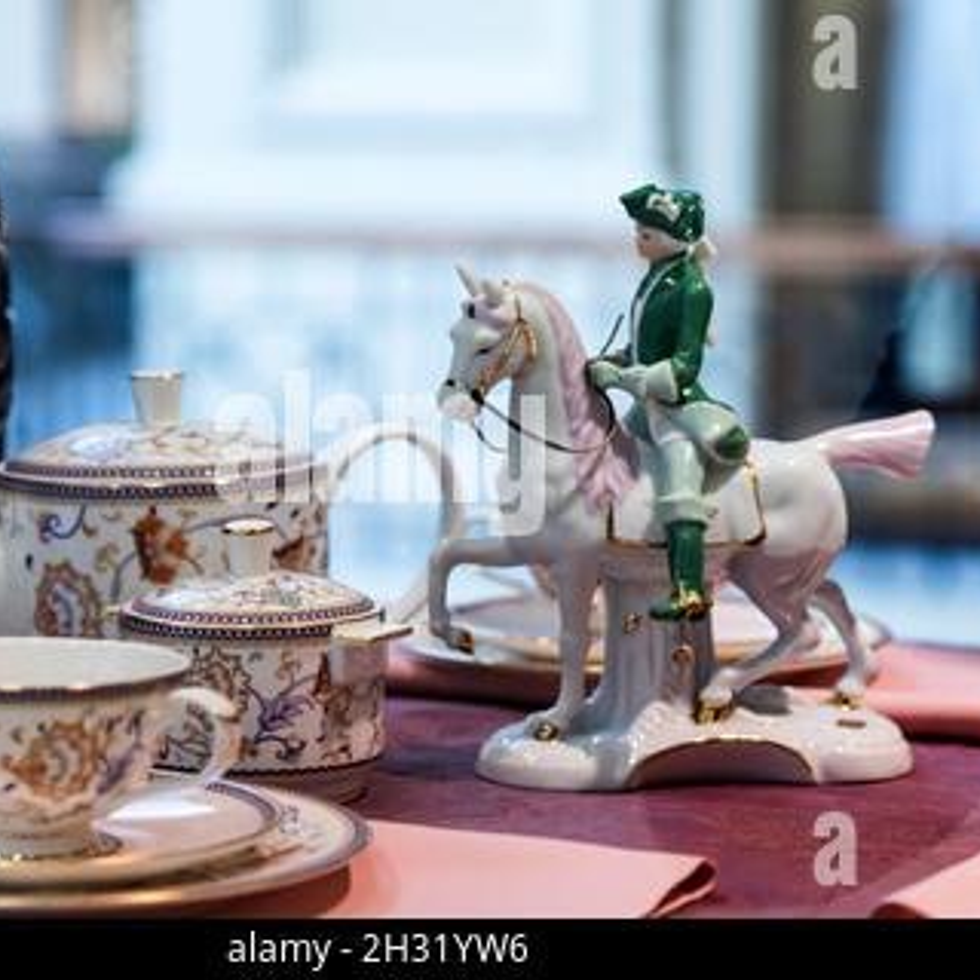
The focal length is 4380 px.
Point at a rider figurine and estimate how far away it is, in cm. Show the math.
Pixel: (675, 387)
Opposite edges: (659, 188), (693, 617)
Size in the image = √((693 − 659)² + (617 − 188)²) = 430 px
Real size ≈ 14.4 cm
Depth = focal length × real size ÷ size in the image = 4380 × 14.4 ÷ 430 = 146.7 cm
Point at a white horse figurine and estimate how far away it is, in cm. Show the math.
Pixel: (620, 522)
Opposite edges: (442, 387), (908, 761)
Size in the image = √((908 − 442)² + (761 − 387)²) = 598 px
Real size ≈ 20.1 cm
Depth = focal length × real size ÷ size in the image = 4380 × 20.1 ÷ 598 = 147.2 cm
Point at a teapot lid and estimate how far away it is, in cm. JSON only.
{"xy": [154, 454], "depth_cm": 157.9}
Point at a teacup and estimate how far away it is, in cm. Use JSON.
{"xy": [32, 733], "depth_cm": 127.9}
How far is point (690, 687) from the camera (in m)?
1.496
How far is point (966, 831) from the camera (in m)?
1.418
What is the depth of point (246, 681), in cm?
144.9
